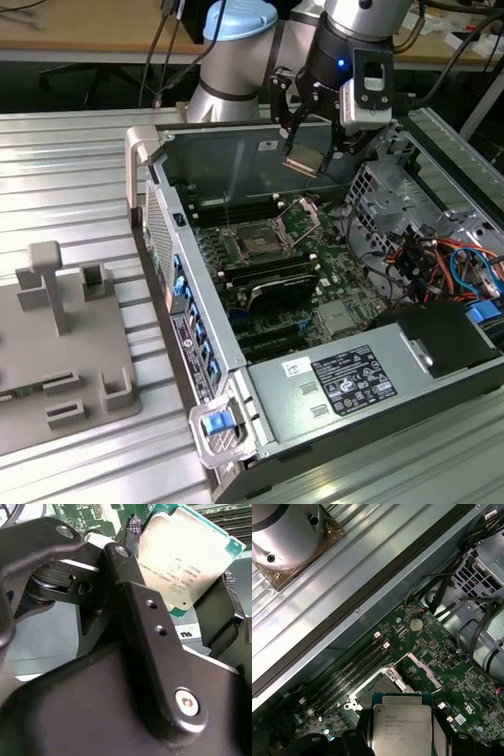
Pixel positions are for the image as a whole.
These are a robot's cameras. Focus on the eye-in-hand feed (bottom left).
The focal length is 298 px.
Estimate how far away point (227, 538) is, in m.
0.14
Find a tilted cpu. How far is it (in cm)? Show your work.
Pixel: (183, 557)
Edge pixels: (145, 522), (212, 583)
Size in the image = sqrt((212 - 145)^2 + (583 - 522)^2) = 91 px
Real size: about 4.6 cm
Distance from the camera = focal length * real size / size in the image = 298 * 4.6 / 91 = 15.1 cm
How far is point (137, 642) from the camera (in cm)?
7.9
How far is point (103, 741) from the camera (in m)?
0.06
